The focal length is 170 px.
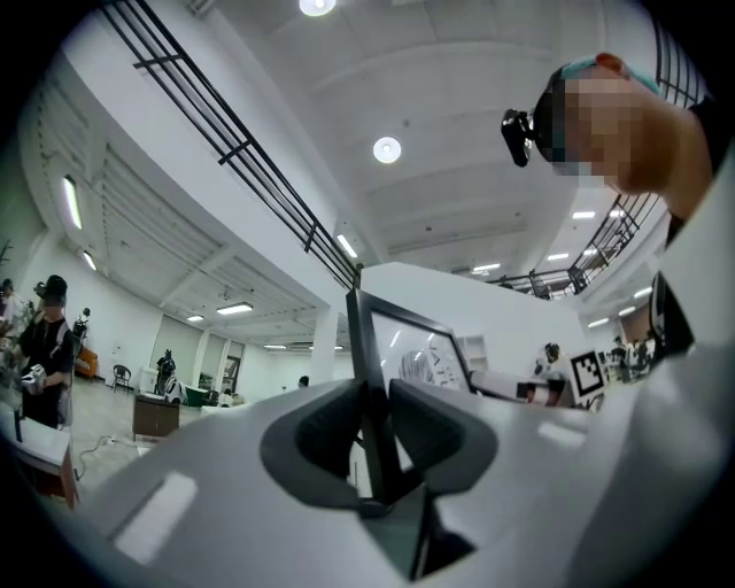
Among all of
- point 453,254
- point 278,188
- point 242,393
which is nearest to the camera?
point 278,188

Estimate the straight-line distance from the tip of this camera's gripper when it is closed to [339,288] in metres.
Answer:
2.85

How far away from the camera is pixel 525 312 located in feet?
7.51

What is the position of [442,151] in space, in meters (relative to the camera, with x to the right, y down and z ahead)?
(1.806, -3.608, 3.524)

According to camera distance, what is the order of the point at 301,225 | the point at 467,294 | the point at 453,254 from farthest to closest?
1. the point at 453,254
2. the point at 467,294
3. the point at 301,225

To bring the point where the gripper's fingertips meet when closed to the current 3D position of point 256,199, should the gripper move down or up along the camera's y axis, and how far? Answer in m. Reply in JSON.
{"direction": "up", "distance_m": 1.142}

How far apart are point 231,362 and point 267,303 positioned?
4.56m

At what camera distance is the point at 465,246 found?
6293 millimetres

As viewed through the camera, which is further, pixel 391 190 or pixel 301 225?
pixel 391 190

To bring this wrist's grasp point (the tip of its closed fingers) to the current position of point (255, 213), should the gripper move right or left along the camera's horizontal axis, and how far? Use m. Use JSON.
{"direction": "left", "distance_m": 1.167}

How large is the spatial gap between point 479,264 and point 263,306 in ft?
27.51

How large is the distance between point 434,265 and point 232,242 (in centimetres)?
747.9

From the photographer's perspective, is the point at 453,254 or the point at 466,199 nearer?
the point at 466,199

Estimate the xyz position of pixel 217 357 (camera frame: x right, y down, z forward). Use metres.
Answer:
(-5.630, 2.415, 4.851)

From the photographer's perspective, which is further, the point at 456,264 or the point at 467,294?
the point at 456,264

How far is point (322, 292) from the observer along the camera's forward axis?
7.907 ft

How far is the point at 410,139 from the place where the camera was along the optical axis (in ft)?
11.00

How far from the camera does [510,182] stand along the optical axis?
3.85 metres

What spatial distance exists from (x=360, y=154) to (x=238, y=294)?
4294mm

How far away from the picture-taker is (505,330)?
7.491ft

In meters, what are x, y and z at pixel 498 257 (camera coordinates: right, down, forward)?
(5.679, -1.522, 6.673)

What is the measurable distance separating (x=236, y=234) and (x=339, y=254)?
2.26 m

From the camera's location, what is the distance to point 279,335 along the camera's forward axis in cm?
546.9

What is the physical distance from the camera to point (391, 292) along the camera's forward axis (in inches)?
132.74

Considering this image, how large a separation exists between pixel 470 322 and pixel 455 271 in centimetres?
559.6

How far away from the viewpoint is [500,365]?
6.814 ft

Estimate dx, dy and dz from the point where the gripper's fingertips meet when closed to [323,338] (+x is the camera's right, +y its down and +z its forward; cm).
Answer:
(-70.0, 60.8, 225.4)
